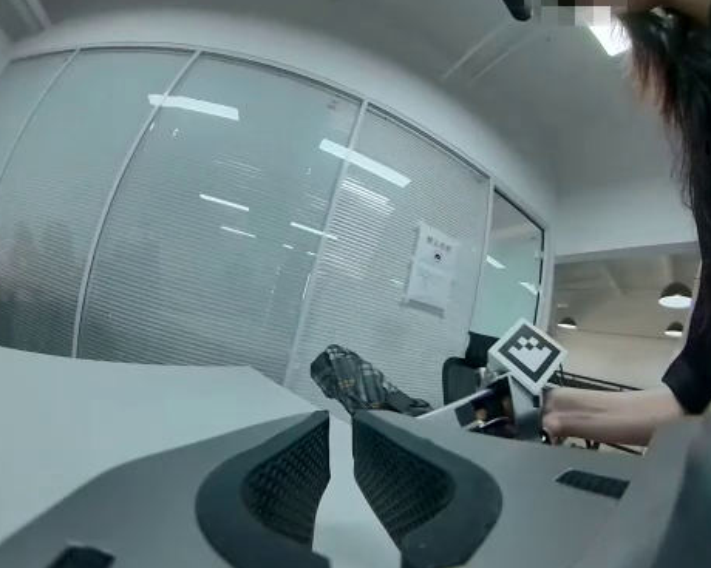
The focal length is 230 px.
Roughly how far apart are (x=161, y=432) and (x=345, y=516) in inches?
14.52

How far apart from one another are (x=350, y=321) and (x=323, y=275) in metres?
0.26

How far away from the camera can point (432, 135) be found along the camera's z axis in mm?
1390

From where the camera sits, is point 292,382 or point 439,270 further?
point 439,270

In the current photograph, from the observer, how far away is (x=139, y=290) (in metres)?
0.78

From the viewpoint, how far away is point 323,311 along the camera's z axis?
109.6 centimetres

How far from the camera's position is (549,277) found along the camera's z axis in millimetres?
1877

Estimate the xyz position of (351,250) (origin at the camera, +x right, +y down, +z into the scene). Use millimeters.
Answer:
(-18, -167, 1165)

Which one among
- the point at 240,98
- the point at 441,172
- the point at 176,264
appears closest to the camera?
the point at 176,264

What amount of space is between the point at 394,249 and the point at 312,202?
1.617 feet

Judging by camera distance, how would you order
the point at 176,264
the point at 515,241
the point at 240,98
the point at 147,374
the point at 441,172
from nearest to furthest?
the point at 147,374 < the point at 176,264 < the point at 240,98 < the point at 441,172 < the point at 515,241

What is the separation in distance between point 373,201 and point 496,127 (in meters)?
1.59

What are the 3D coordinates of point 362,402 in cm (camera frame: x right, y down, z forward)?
(0.9, 12.6, 23.1)

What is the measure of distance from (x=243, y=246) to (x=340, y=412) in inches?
37.50

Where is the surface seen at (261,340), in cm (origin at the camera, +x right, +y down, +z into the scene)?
(-42.3, 25.5, 98.5)

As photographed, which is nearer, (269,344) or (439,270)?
(269,344)

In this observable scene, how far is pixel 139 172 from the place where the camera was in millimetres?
782

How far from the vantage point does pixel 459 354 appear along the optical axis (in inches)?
55.58

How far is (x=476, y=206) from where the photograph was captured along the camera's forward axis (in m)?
1.53

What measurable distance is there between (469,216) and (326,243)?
3.334 ft

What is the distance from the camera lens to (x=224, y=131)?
946mm

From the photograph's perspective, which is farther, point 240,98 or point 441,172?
point 441,172

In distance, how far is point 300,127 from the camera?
1095 mm
